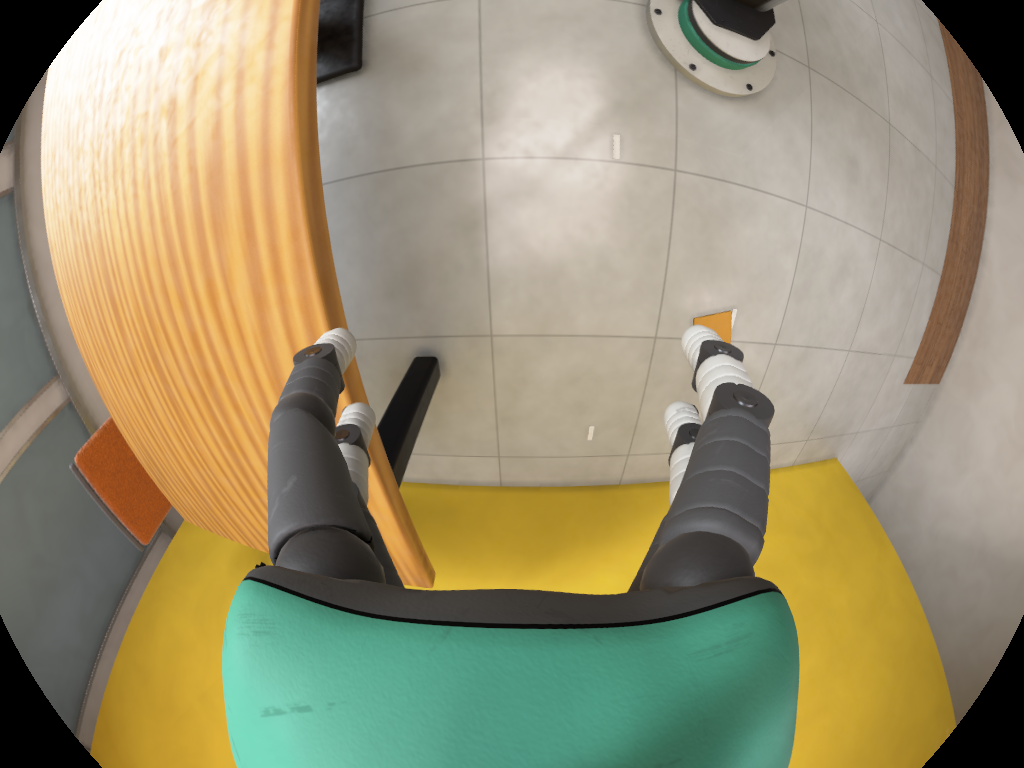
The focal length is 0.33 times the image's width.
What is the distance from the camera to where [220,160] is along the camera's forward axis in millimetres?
218

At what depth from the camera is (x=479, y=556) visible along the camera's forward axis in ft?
4.25

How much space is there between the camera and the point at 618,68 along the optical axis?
661mm

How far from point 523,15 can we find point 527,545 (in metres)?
1.95

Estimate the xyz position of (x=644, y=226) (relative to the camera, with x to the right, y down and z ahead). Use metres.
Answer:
(0.423, -0.503, 0.944)

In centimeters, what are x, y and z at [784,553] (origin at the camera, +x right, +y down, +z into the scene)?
(130.9, 81.4, 110.7)

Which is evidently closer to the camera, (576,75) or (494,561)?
(576,75)

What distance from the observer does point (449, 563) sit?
1265mm

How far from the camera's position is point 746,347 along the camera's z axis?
1.15 meters

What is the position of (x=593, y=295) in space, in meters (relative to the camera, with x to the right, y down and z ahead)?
(0.273, -0.297, 1.086)

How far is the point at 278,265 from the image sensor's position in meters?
0.29

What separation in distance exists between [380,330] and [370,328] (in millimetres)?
41

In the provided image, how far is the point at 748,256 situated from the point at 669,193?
15.40 inches

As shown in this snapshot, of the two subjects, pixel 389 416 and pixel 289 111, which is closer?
pixel 289 111

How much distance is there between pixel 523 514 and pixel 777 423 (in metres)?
1.39

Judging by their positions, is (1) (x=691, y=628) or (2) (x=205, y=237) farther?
(2) (x=205, y=237)

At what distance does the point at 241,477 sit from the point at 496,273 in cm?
92.0

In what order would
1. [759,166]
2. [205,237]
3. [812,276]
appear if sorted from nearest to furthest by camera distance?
[205,237], [759,166], [812,276]

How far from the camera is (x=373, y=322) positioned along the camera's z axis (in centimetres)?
116.4

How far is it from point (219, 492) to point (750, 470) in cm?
94.5

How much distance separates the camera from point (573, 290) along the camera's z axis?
108.0 cm

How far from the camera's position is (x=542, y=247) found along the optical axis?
1.00m

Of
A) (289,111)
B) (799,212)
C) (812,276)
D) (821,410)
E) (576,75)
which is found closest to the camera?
(289,111)
